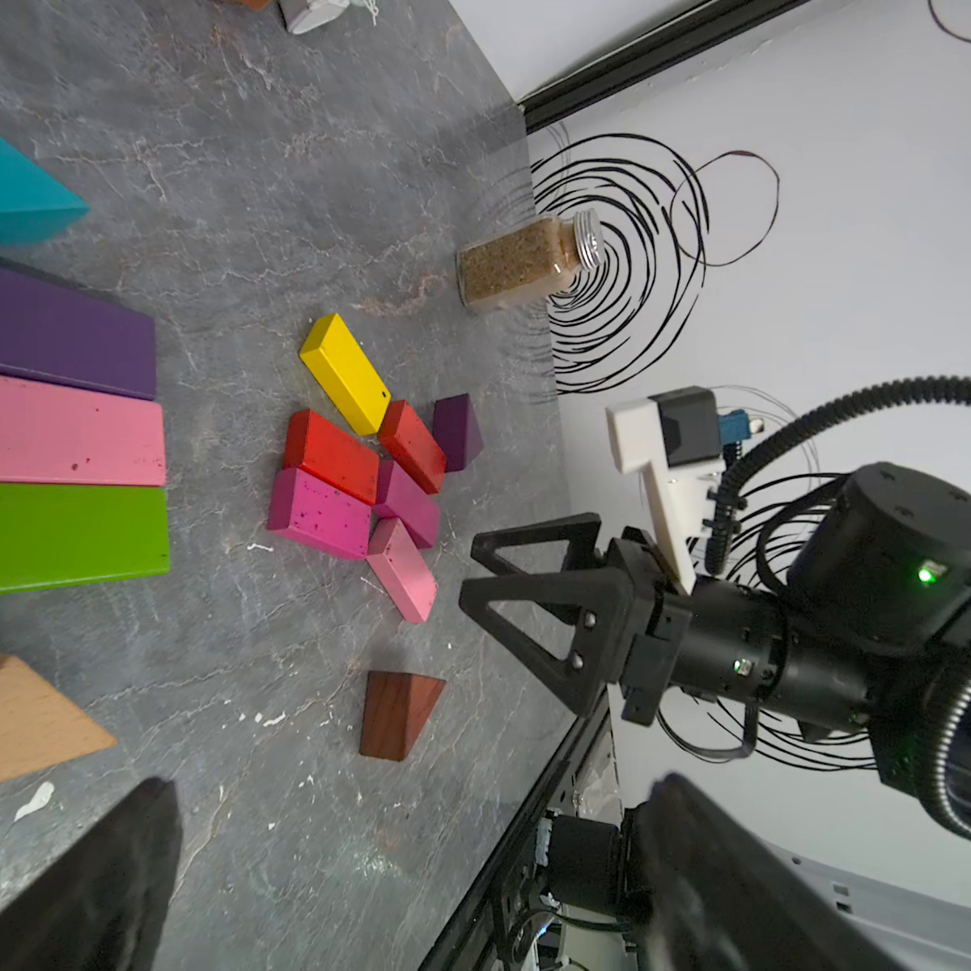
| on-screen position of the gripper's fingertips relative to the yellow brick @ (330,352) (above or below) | below |
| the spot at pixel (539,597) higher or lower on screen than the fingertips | higher |
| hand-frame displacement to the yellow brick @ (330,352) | 0.041 m left, 0.019 m up and 0.226 m forward |
